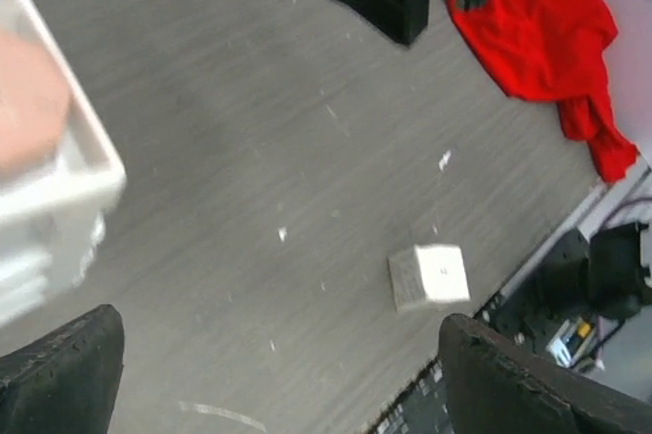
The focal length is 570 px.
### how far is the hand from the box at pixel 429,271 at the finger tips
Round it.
0.42 m in a straight line.

